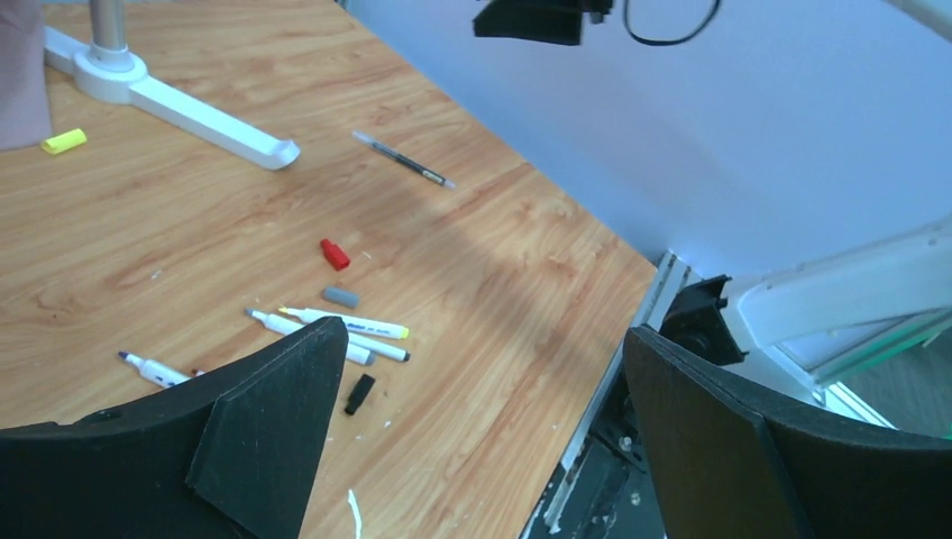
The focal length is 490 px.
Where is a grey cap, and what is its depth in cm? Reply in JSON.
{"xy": [338, 297], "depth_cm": 43.6}
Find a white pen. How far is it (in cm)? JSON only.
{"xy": [368, 326], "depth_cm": 43.0}
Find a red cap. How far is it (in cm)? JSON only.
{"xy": [335, 255], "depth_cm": 45.9}
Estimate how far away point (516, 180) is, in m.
0.707
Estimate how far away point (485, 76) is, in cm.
79.7
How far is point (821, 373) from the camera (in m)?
0.735
